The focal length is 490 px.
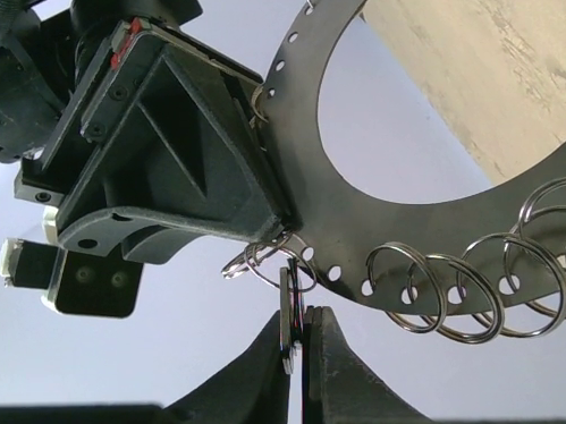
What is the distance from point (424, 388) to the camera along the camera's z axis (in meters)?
0.669

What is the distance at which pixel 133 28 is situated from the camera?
17.5 cm

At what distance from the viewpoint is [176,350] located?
2.580ft

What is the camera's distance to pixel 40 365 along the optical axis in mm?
855

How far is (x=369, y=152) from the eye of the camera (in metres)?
0.829

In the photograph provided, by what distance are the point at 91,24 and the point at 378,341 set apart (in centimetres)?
60.1

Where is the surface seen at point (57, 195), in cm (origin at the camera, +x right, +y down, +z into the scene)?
(-9.4, -0.7, 21.6)

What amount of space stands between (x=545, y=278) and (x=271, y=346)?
5.9 centimetres

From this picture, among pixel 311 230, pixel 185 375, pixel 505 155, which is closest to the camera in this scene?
pixel 311 230

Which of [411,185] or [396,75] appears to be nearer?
[411,185]

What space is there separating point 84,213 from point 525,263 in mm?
174

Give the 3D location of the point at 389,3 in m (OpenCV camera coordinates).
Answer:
(0.152, -0.293, 0.685)

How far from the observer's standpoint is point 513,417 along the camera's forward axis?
24.32 inches

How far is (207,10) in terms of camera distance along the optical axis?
31.70 inches

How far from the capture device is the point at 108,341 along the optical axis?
0.830 meters

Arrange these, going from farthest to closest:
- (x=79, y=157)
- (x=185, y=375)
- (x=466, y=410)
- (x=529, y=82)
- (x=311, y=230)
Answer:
1. (x=185, y=375)
2. (x=466, y=410)
3. (x=529, y=82)
4. (x=79, y=157)
5. (x=311, y=230)

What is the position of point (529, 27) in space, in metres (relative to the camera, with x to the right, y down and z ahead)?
(0.193, -0.145, 0.368)

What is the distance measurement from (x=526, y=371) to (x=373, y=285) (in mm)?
631

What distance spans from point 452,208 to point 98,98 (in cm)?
13.4

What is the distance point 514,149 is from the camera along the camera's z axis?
0.537 m

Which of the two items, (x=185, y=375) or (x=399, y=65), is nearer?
(x=185, y=375)

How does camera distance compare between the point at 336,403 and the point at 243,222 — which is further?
the point at 243,222

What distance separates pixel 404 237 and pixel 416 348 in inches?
24.73
